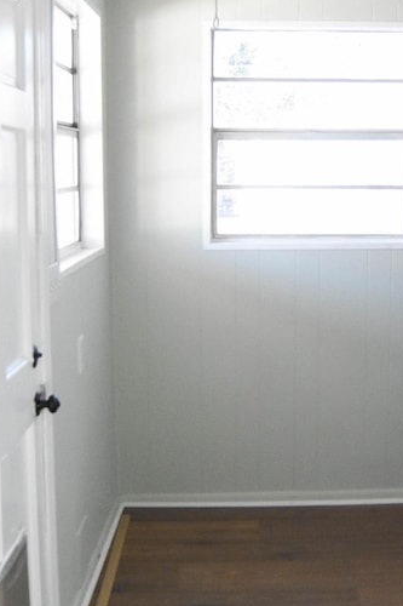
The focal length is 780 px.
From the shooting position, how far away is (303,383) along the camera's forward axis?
12.0ft

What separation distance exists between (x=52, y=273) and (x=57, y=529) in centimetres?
82

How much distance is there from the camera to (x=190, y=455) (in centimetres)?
373

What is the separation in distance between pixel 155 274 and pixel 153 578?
1.31 metres

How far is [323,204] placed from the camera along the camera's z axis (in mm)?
3635

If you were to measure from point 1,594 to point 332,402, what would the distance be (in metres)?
2.05

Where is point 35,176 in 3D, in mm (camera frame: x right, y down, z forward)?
(-467, -358, 2243)

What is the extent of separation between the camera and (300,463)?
3720mm

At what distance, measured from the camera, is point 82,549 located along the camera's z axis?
116 inches

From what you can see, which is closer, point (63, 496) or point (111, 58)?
point (63, 496)

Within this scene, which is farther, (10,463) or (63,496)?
(63,496)

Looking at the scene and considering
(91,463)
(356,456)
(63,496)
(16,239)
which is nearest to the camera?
(16,239)

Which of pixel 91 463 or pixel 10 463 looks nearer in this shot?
pixel 10 463

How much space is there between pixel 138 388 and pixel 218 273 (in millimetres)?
657

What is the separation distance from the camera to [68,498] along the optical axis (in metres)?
2.74

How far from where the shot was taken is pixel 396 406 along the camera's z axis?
367cm

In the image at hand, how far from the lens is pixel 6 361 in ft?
6.64

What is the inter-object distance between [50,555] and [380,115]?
2.38 m

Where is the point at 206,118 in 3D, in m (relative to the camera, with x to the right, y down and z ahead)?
(0.02, -0.83, 3.52)

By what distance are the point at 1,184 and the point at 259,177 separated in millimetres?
1857

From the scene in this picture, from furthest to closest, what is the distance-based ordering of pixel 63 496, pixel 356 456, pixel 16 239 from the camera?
pixel 356 456, pixel 63 496, pixel 16 239

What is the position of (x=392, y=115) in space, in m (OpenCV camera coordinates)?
(0.89, -0.87, 3.57)

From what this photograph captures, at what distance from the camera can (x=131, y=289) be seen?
11.9 ft
